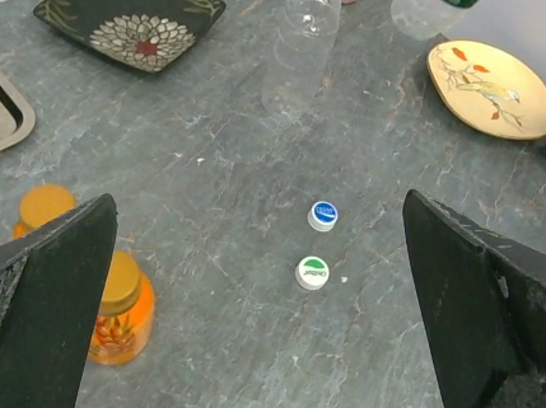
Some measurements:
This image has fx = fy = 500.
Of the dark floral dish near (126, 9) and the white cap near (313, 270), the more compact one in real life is the white cap.
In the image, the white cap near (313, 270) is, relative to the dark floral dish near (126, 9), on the right.
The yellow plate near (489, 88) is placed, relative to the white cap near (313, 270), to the right in this shot.
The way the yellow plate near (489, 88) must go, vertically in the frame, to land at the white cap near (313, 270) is down.
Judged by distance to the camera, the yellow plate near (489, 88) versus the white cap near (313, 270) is farther.
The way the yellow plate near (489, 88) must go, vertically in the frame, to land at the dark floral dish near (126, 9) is up.
